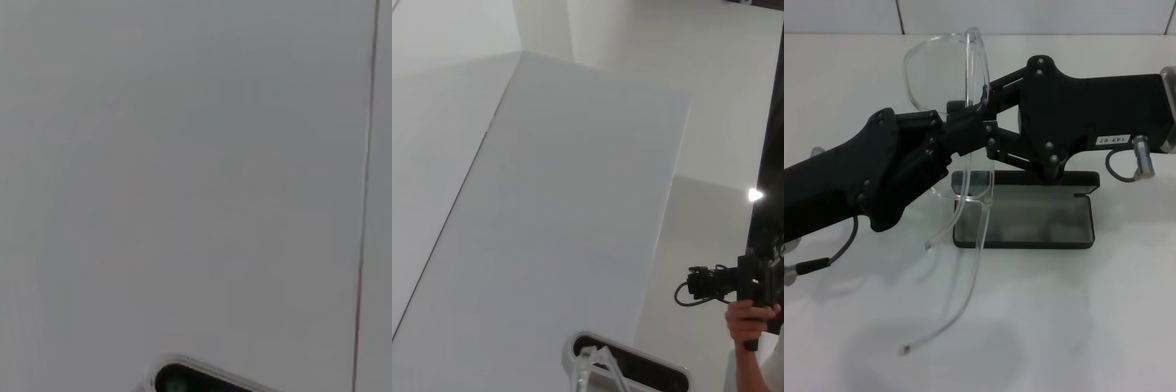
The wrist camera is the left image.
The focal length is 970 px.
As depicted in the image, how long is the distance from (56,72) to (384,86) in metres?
0.252

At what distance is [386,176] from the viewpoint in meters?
0.739

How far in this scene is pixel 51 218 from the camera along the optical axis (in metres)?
0.757

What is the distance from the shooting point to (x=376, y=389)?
2.402 feet

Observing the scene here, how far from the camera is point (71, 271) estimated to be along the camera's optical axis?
754 millimetres

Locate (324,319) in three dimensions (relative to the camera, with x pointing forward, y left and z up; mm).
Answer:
(737, -98, -94)

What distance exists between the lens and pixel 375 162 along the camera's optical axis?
740mm

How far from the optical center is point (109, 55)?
0.760m

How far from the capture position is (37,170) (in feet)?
2.493

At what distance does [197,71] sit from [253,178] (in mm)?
93

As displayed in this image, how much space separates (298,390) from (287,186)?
15.8 cm

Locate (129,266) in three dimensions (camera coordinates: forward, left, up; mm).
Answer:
(751, 52, -55)

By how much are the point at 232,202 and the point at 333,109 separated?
0.104m

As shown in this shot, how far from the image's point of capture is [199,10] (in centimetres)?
75.6

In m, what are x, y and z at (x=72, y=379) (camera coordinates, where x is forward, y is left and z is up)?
(0.750, 0.096, -0.144)

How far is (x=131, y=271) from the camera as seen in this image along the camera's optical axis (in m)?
0.750

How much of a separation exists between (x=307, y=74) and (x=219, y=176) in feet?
0.336

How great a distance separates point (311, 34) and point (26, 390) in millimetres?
353
